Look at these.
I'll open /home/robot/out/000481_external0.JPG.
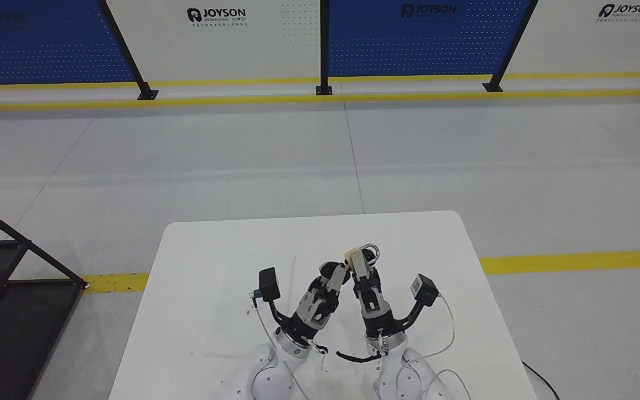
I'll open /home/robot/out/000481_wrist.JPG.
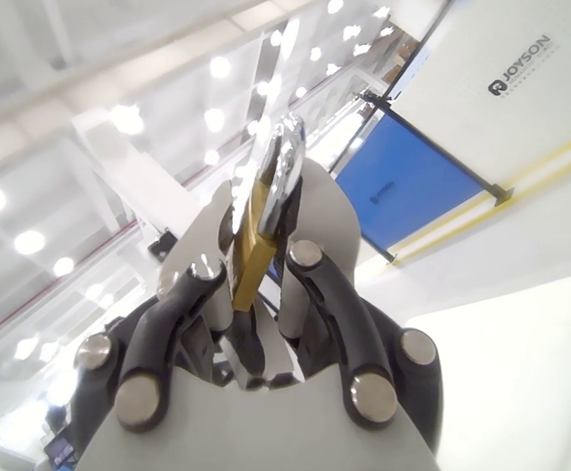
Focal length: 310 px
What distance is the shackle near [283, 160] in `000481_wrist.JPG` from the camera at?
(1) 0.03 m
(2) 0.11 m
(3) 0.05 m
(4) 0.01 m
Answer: 2
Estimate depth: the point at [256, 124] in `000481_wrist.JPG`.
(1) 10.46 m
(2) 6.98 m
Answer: 2
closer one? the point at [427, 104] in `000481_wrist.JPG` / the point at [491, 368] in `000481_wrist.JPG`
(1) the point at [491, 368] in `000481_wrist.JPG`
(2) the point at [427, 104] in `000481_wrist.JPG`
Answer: 1
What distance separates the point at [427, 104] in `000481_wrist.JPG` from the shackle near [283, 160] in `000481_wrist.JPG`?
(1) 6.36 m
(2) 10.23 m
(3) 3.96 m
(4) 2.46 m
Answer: 4
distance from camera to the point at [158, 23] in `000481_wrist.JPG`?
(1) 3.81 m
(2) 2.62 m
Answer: 1
